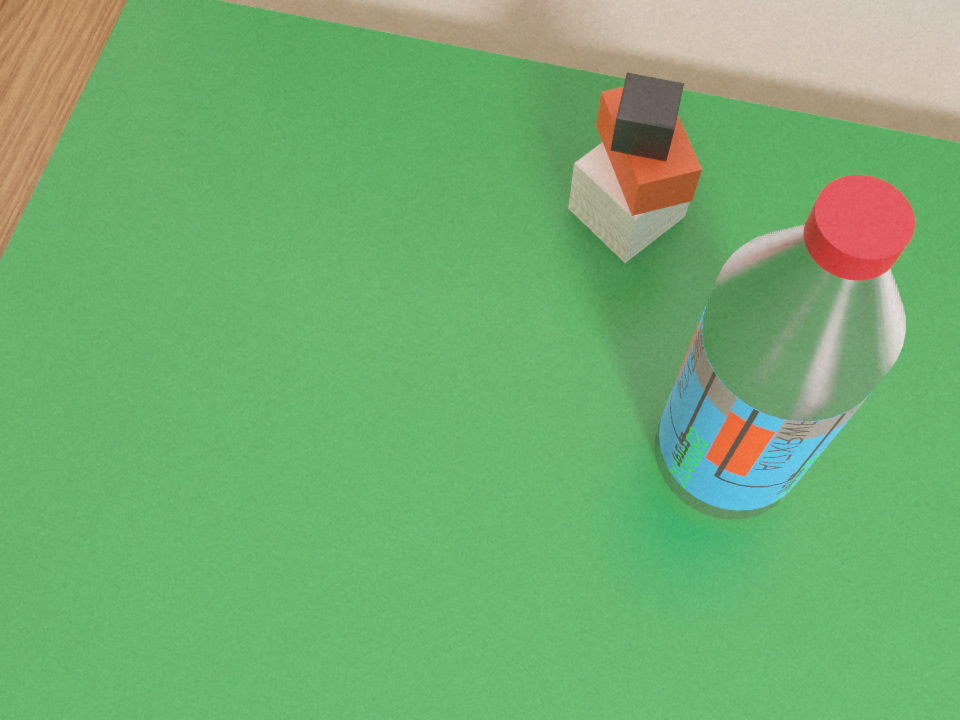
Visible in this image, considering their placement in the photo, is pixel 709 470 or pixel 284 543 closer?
pixel 709 470

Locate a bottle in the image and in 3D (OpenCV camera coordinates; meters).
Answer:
[787,351], at (0.103, -0.003, 0.367)

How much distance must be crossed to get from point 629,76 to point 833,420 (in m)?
0.187

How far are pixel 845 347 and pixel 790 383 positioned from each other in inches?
0.88

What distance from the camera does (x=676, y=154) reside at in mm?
507

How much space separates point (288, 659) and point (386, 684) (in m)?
0.044

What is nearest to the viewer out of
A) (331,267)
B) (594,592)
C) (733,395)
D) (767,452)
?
(733,395)

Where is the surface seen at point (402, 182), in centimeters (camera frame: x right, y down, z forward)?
(-4.1, -9.4, 58.3)

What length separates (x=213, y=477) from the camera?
515mm

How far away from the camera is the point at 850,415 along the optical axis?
40.7cm

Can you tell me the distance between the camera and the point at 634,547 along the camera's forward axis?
1.643 ft

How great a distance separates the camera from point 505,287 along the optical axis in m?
0.557

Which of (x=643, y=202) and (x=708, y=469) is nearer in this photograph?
(x=708, y=469)

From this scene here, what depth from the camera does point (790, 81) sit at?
2.234ft

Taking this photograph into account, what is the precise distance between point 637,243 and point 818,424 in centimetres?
17.9

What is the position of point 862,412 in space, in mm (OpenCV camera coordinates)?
(184, 25, 528)

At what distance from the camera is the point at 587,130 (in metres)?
0.597

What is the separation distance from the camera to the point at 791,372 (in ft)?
1.216
